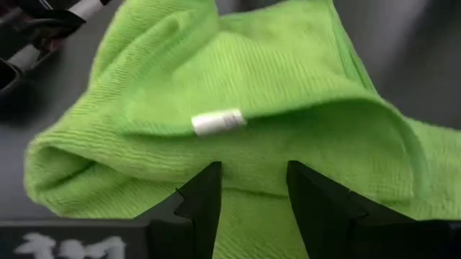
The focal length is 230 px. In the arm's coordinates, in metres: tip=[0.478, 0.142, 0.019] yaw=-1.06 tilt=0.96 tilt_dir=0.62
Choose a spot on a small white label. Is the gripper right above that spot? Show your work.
Small white label: at (217, 121)
Spot straight below the gripper: (253, 169)
Gap right in the image ≈ -0.012 m
Gap up in the image ≈ 0.010 m
Image right, in the arm's axes = (cos(yaw), sin(yaw)) = (cos(-1.06), sin(-1.06)) = (0.489, -0.872)
Image up, in the arm's axes = (-sin(yaw), cos(yaw)) = (0.872, 0.489)
Move = gap right × image right + gap up × image up = -0.012 × (0.489, -0.872) + 0.010 × (0.872, 0.489) = (0.003, 0.015) m
Goal = tip + move = (0.478, 0.142) + (0.003, 0.015) = (0.481, 0.157) m
Distance to move = √(0.003² + 0.015²) = 0.015 m
Lined up (within 0.02 m)? 0.015 < 0.02, so yes
